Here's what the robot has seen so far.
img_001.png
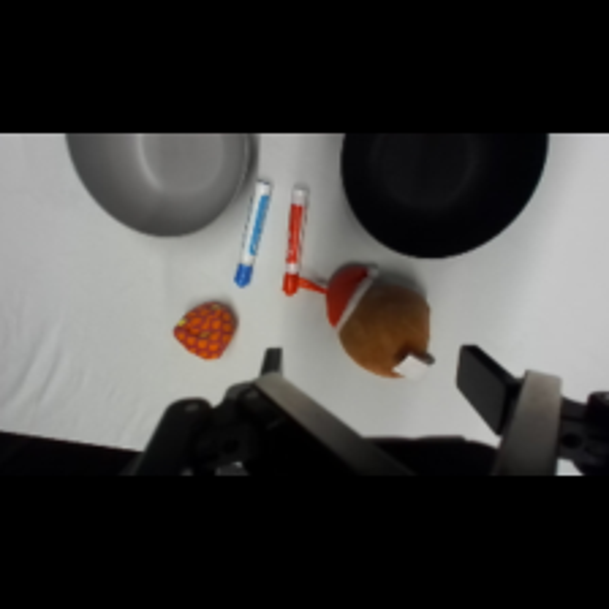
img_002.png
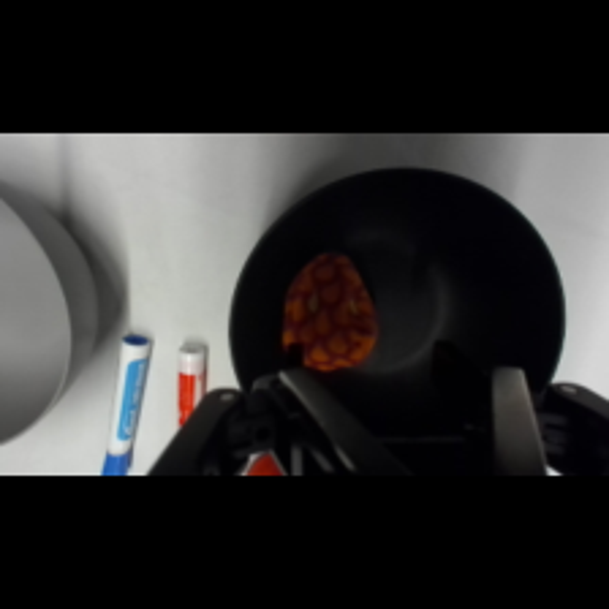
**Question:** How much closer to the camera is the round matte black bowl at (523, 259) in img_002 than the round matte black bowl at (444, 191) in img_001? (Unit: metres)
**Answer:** 0.179 m.

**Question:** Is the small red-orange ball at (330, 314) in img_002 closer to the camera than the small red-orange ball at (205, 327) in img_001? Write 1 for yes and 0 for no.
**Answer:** 1

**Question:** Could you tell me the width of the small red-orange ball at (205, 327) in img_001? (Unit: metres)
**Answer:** 0.062 m.

